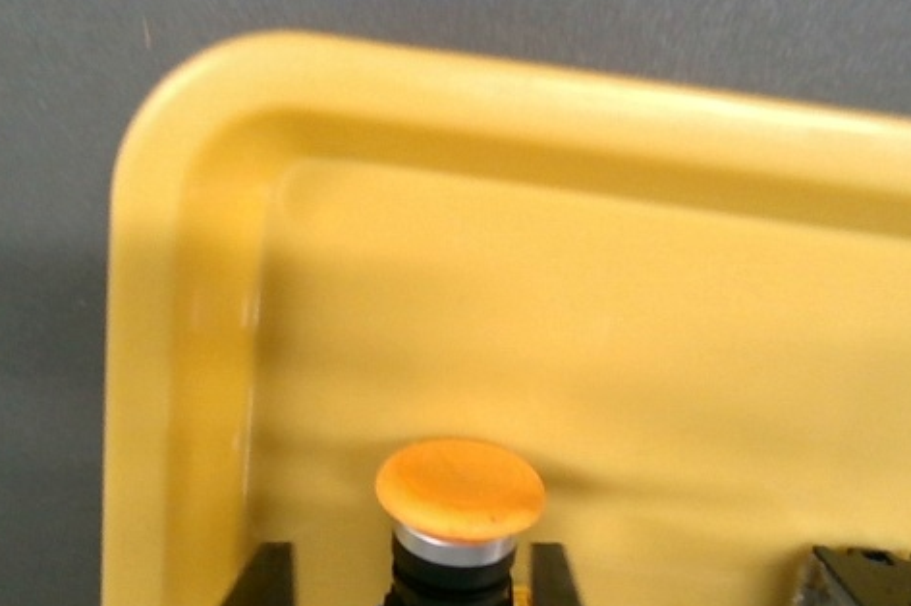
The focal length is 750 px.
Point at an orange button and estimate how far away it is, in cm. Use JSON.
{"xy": [469, 491], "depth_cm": 17.0}
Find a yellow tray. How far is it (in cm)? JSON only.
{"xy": [757, 325], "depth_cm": 18.5}
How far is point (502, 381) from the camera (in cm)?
19.0
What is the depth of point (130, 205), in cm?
15.0
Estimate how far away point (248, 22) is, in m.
0.174
